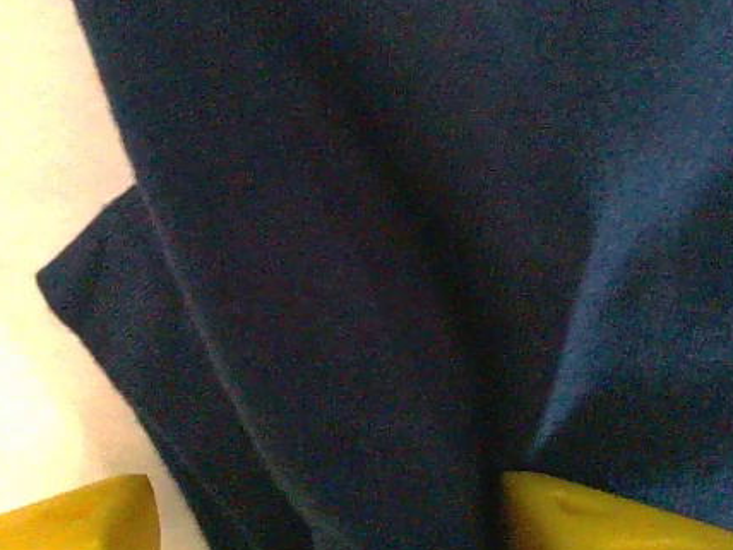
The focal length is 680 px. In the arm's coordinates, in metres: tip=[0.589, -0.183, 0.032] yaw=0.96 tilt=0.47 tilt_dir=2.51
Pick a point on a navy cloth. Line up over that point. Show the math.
Navy cloth: at (488, 125)
Where the gripper would land: (323, 508)
Error right in the picture ≈ 0.020 m
Error up in the picture ≈ 0.050 m
Picture right, in the arm's axes = (cos(yaw), sin(yaw)) = (cos(0.96), sin(0.96)) = (0.574, 0.819)
Picture up, in the arm's axes = (-sin(yaw), cos(yaw)) = (-0.819, 0.574)
Move = error right × picture right + error up × picture up = 0.020 × (0.574, 0.819) + 0.050 × (-0.819, 0.574) = (-0.029, 0.045) m
Target = tip + move = (0.589, -0.183) + (-0.029, 0.045) = (0.560, -0.138) m
Distance to move = √((-0.029)² + 0.045²) = 0.054 m
Lined up already (within 0.02 m)? 0.054 ≥ 0.02, so no
